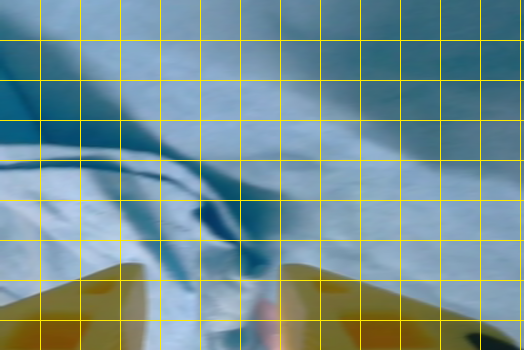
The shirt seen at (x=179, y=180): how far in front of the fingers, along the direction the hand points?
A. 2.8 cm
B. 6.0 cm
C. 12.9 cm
B.
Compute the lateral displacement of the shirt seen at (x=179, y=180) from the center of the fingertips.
1.0 cm left.
